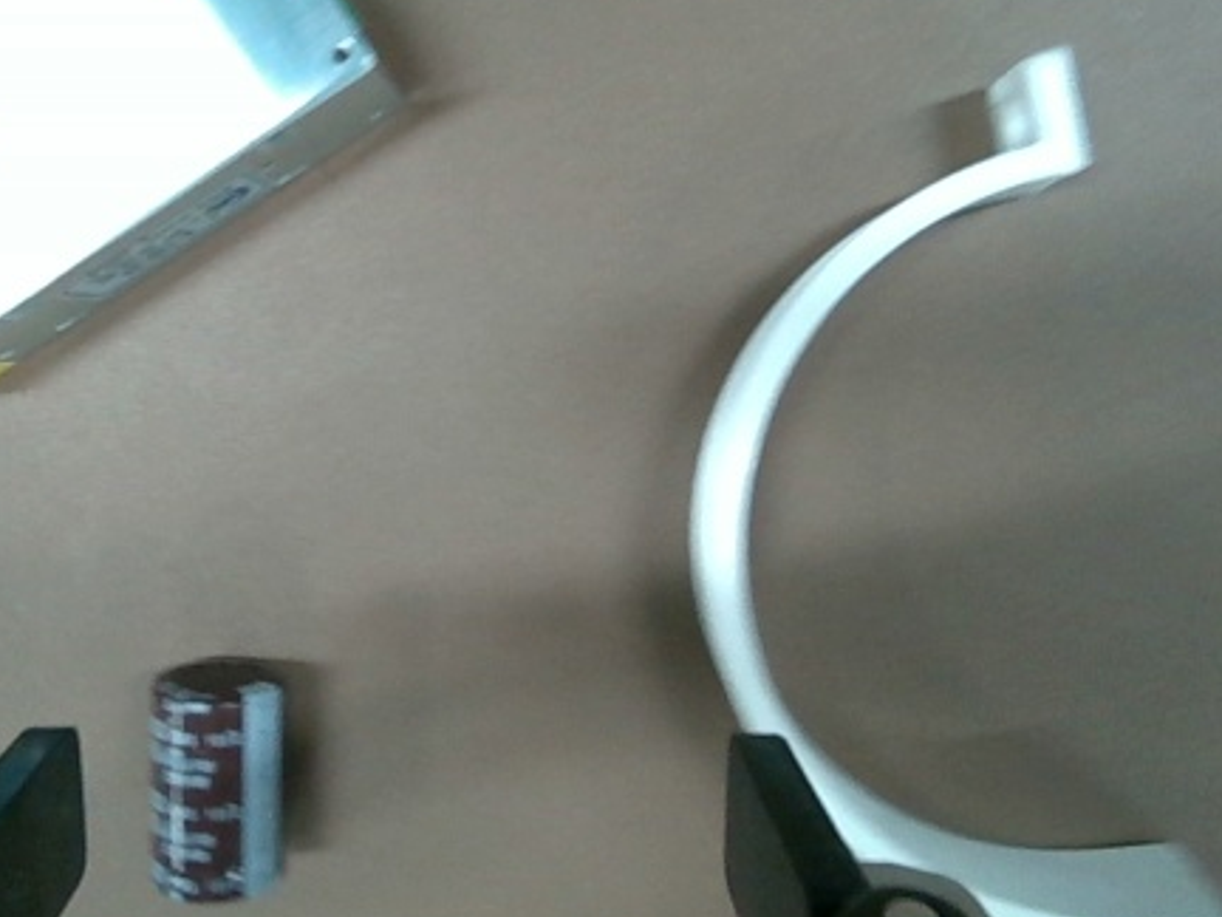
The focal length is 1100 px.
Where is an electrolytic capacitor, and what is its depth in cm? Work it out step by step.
Location: (216, 711)
Edge pixels: (154, 781), (281, 781)
Apparent span = 281 - 154 = 127 px
Actual span ~ 2.7 cm
Distance = focal length * actual span / apparent span = 1100 * 2.7 / 127 = 23.4 cm
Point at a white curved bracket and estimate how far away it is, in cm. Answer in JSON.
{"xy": [1045, 895], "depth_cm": 22.8}
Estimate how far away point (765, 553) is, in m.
0.249
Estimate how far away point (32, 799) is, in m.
0.135
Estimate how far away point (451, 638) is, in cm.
25.7
